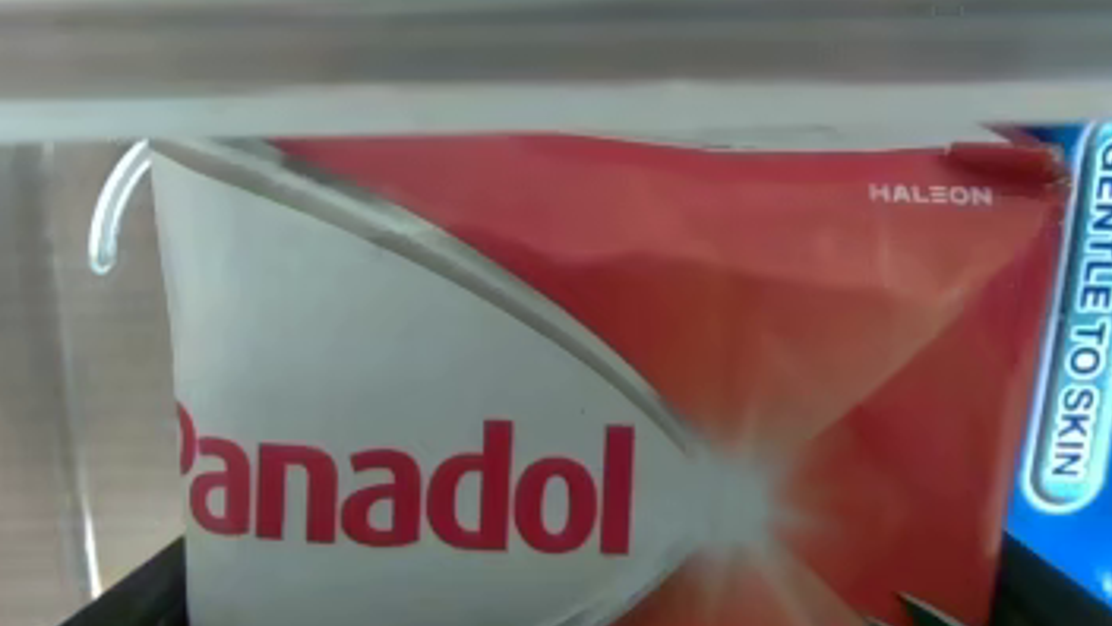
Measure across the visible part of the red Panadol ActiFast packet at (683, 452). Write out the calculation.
True span ≈ 5.9 cm
Opposite edges: (181, 452), (1012, 452)
Apparent span = 1012 - 181 = 831 px
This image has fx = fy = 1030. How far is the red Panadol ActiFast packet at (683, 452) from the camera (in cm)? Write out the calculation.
Depth = focal length × true span / apparent span = 1030 × 5.9 / 831 = 7.3 cm
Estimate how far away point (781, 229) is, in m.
0.071
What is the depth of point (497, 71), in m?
0.134
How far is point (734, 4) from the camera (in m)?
0.132
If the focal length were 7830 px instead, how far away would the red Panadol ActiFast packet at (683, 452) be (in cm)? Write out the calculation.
Depth = focal length × true span / apparent span = 7830 × 5.9 / 831 = 55.6 cm
